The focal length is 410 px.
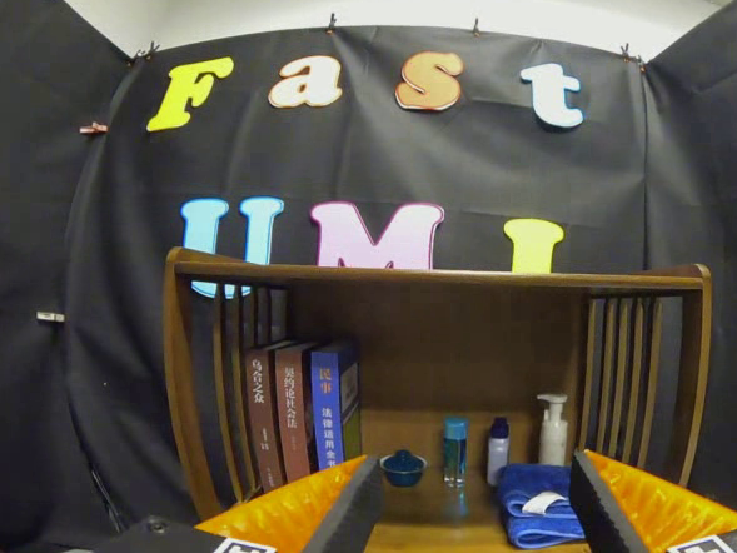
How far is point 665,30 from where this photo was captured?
102.9 cm

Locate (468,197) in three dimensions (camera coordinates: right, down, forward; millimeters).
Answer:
(249, -236, 1010)

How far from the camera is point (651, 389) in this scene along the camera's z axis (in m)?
0.38

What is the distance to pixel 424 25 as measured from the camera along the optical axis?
3.745 ft

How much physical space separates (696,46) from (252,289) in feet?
4.49

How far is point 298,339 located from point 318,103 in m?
0.84

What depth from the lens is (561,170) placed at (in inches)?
38.78

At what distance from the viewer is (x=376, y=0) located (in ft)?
3.96

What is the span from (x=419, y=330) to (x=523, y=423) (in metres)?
0.26

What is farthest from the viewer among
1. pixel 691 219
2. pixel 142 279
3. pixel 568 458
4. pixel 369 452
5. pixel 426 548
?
pixel 142 279

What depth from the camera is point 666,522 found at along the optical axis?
6.7 centimetres

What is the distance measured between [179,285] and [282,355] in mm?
199

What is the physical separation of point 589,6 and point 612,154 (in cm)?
85.3

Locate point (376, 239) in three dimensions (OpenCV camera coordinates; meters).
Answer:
(0.017, -0.106, 1.033)

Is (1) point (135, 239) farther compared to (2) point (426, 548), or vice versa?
(1) point (135, 239)

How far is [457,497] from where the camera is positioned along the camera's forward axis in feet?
1.73

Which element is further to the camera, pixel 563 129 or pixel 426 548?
pixel 563 129

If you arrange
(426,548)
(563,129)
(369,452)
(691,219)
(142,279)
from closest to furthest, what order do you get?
1. (426,548)
2. (369,452)
3. (691,219)
4. (563,129)
5. (142,279)

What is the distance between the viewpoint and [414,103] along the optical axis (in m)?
1.08

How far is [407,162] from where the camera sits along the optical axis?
41.31 inches

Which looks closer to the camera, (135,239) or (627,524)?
(627,524)

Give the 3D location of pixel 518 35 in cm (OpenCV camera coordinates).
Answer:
(43.2, -94.2, 108.6)

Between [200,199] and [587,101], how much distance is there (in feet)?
3.88
